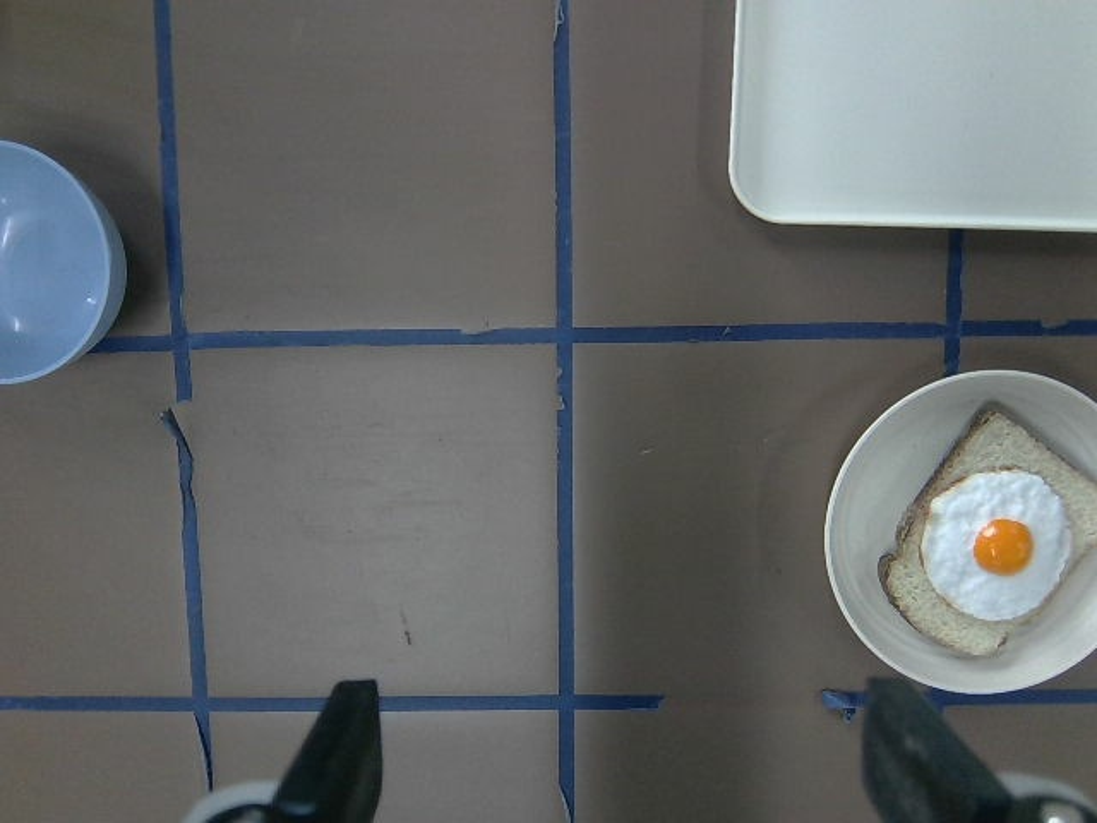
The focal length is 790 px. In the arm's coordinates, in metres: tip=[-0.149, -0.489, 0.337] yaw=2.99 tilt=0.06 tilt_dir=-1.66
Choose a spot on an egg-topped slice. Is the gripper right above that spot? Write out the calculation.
Egg-topped slice: at (996, 540)
Where the gripper would land: (579, 474)
Gap right in the picture: about 0.245 m
Gap up in the picture: about -0.040 m
Picture right, in the arm's axes = (cos(yaw), sin(yaw)) = (cos(2.99), sin(2.99)) = (-0.989, 0.151)
Picture up, in the arm's axes = (-sin(yaw), cos(yaw)) = (-0.151, -0.989)
Move = gap right * picture right + gap up * picture up = 0.245 * (-0.989, 0.151) + (-0.040) * (-0.151, -0.989) = (-0.236, 0.077) m
Goal = tip + move = (-0.149, -0.489) + (-0.236, 0.077) = (-0.385, -0.412) m
Distance to move = sqrt((-0.236)^2 + 0.077^2) = 0.248 m
Lined up (within 0.02 m)? 0.248 >= 0.02, so no
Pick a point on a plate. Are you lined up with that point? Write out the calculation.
Plate: at (900, 450)
Where the gripper would land: (579, 474)
Gap right in the picture: about 0.199 m
Gap up in the picture: about 0.011 m
Picture right, in the arm's axes = (cos(yaw), sin(yaw)) = (cos(2.99), sin(2.99)) = (-0.989, 0.151)
Picture up, in the arm's axes = (-sin(yaw), cos(yaw)) = (-0.151, -0.989)
Move = gap right * picture right + gap up * picture up = 0.199 * (-0.989, 0.151) + 0.011 * (-0.151, -0.989) = (-0.198, 0.019) m
Goal = tip + move = (-0.149, -0.489) + (-0.198, 0.019) = (-0.347, -0.470) m
Distance to move = sqrt((-0.198)^2 + 0.019^2) = 0.199 m
Lined up (within 0.02 m)? 0.199 >= 0.02, so no
